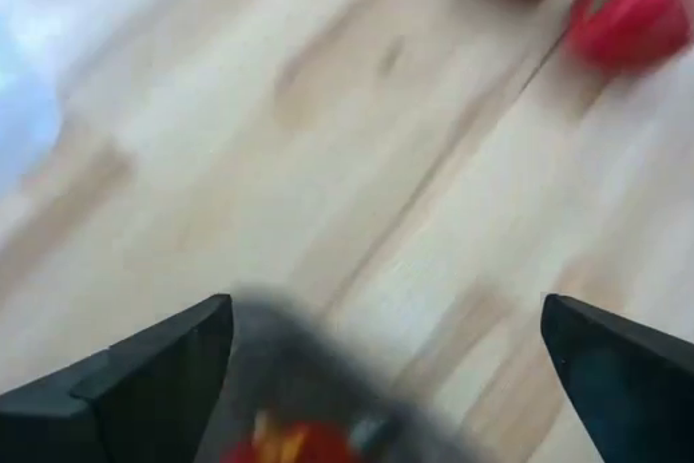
How far left/right, up/down and in/out from the fingertips is the red pepper at pixel (x=631, y=26)? (Unit: cm) Number only. Positive means left and up and forward.
[-16.1, +8.8, +19.5]
